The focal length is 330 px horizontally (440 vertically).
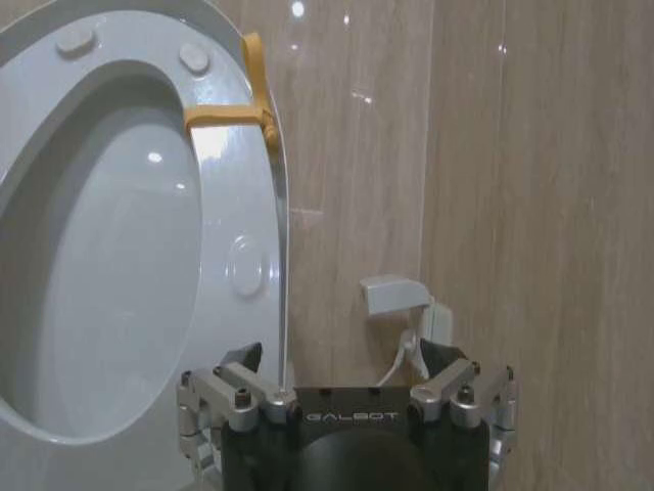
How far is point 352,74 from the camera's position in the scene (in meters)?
0.69

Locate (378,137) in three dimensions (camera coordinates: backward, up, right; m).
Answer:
(-0.693, 0.179, 0.104)

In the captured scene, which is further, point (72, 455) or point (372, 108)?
point (372, 108)

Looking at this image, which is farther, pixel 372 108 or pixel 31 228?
pixel 372 108

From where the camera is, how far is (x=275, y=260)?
0.30 m

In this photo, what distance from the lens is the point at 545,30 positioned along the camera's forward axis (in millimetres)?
417

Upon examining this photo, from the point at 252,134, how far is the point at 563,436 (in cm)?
42.8

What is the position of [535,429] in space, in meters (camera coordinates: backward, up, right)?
(-0.411, -0.168, 0.261)

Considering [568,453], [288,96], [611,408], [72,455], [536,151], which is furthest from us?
[288,96]

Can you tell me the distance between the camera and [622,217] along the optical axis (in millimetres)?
313

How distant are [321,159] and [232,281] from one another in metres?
0.42

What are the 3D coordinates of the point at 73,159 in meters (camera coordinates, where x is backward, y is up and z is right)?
(-0.365, 0.077, -0.285)

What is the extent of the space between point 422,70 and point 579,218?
1.481 feet

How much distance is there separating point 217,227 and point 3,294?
0.693 feet

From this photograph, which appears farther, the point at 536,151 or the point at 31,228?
the point at 536,151

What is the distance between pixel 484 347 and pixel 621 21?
347mm

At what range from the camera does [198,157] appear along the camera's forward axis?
1.108 feet

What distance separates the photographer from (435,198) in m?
0.70

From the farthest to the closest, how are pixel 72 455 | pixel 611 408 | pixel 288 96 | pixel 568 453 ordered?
pixel 288 96
pixel 568 453
pixel 611 408
pixel 72 455

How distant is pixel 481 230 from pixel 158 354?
1.598 ft

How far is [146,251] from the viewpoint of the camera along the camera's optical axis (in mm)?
372

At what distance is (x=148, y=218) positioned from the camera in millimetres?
378

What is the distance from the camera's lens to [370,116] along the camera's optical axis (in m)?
0.69
